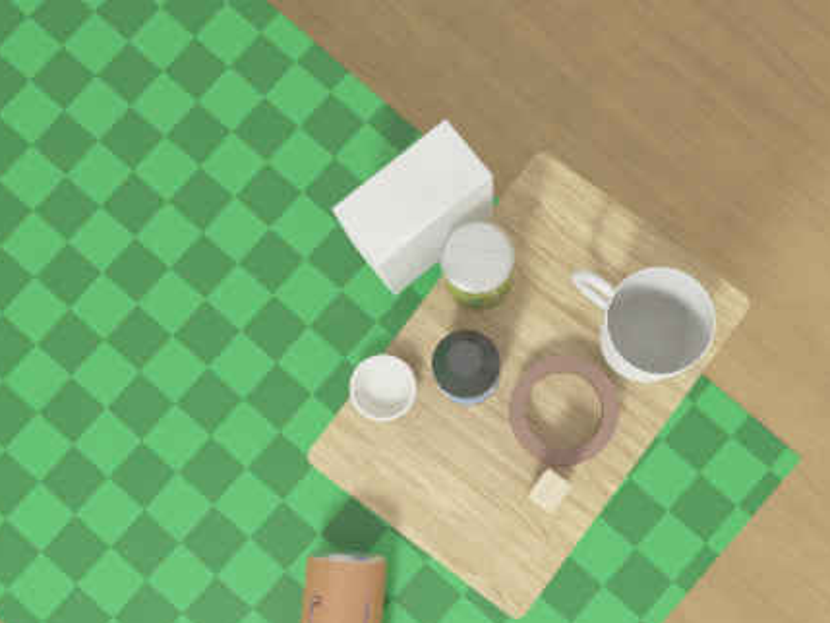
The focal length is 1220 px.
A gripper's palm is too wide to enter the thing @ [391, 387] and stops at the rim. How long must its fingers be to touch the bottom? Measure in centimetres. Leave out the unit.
2

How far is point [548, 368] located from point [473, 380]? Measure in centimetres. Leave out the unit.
12

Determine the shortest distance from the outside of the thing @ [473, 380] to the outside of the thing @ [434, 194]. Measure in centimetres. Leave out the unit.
8

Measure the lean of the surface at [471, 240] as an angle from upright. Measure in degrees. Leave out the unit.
90

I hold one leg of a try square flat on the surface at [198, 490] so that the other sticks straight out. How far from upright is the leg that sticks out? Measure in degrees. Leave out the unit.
0

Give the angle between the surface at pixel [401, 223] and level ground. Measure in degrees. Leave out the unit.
0

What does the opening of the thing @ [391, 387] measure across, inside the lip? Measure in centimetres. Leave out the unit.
6

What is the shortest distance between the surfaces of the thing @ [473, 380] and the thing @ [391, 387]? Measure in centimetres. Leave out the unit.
2

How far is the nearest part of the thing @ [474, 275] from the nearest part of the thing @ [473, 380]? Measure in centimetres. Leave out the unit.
3

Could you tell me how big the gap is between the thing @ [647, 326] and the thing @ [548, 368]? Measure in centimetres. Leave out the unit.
1

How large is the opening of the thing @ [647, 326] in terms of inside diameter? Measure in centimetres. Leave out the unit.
9

